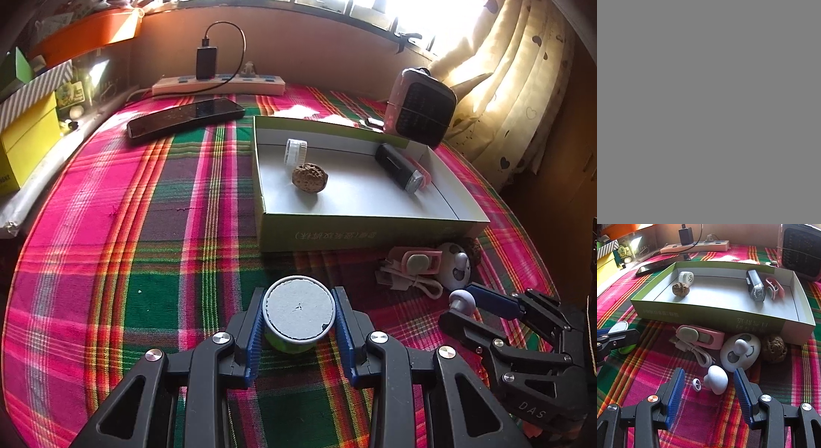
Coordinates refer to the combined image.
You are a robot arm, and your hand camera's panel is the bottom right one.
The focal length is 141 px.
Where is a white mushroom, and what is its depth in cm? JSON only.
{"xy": [717, 379], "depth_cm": 11.0}
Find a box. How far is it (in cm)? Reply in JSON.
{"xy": [796, 310], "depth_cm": 18.3}
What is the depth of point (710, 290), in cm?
23.4
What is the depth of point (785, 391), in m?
0.115
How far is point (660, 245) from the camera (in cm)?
59.3
